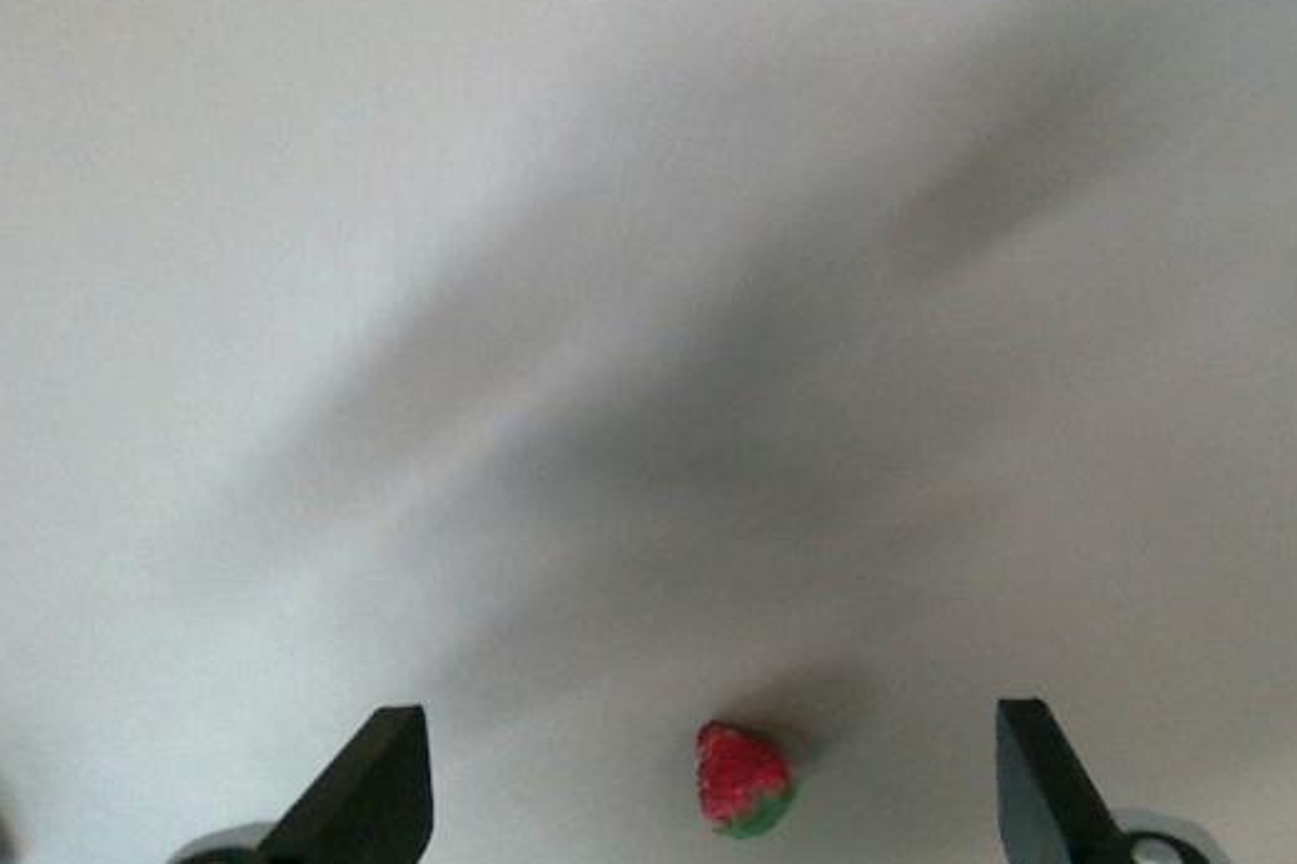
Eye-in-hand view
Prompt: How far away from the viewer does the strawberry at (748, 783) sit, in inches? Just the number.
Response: 11.6

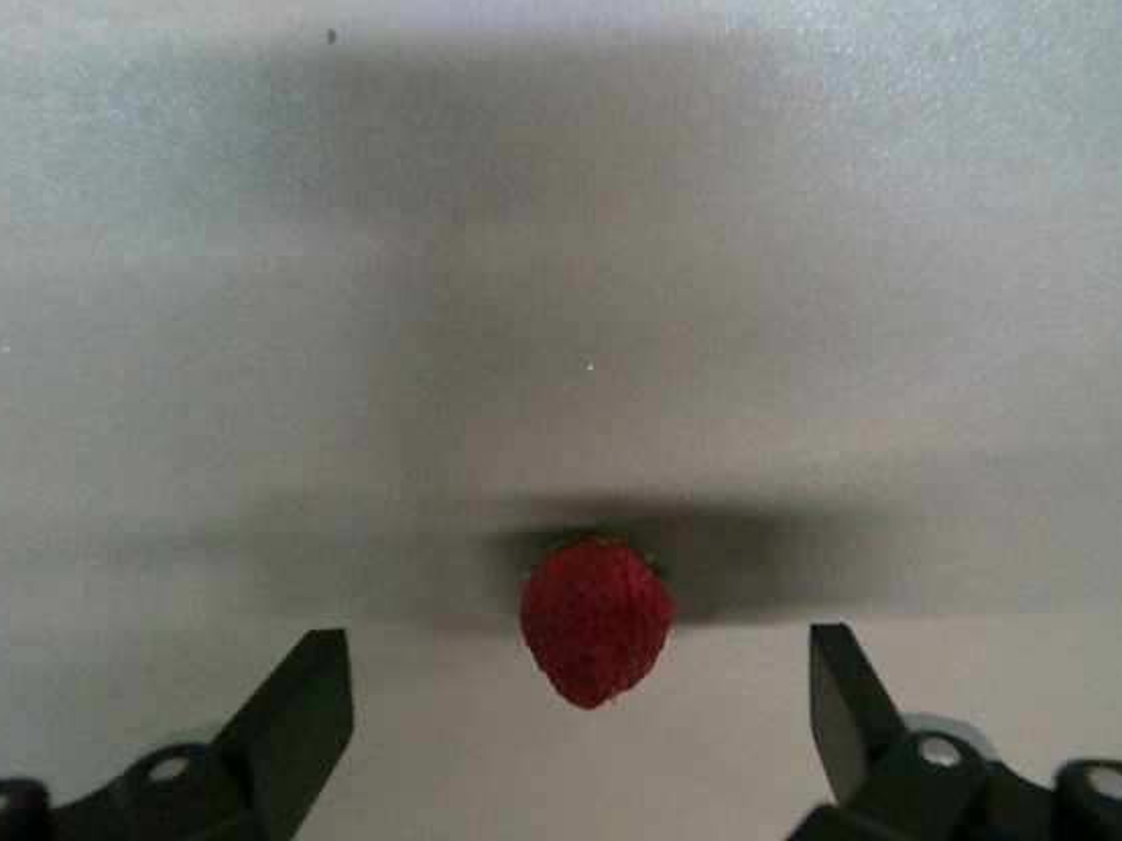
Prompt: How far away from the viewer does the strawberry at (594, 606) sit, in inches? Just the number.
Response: 6.1

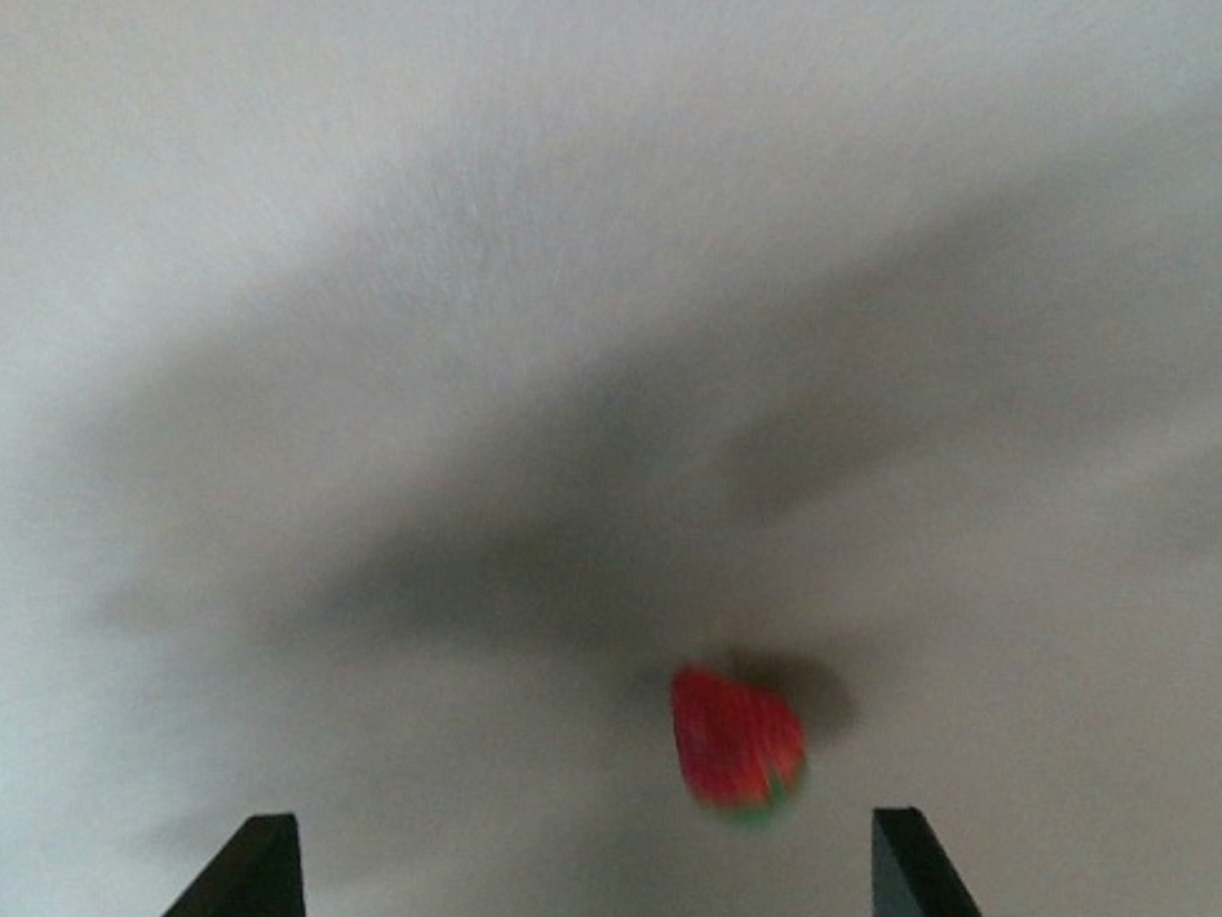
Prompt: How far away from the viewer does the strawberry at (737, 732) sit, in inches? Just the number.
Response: 8.8

